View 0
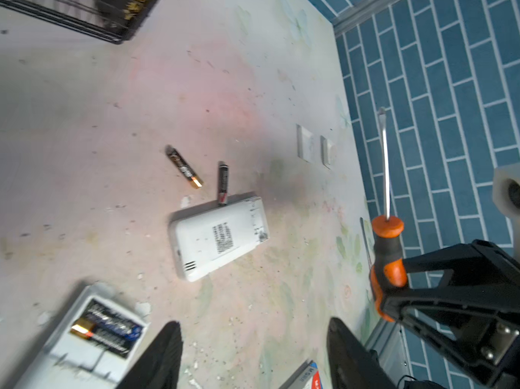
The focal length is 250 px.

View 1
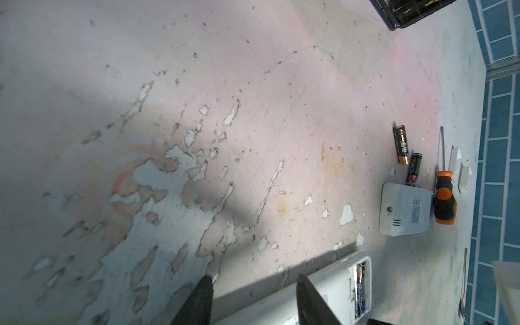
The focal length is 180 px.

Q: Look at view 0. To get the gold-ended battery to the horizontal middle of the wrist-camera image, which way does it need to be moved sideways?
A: Right.
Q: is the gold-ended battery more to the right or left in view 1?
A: Right.
